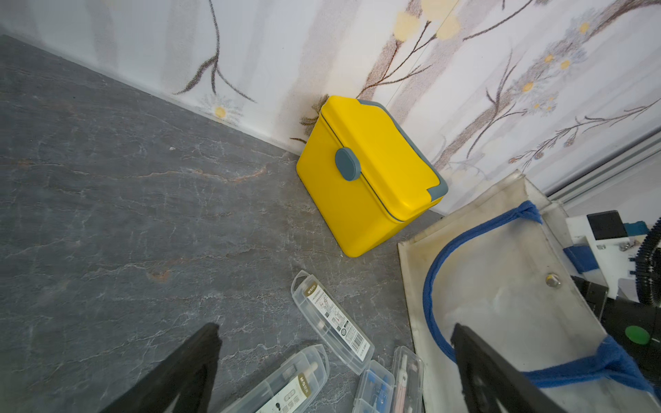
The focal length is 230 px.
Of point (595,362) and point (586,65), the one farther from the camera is point (586,65).
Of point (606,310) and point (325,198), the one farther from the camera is point (325,198).
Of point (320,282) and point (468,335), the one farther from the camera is point (320,282).
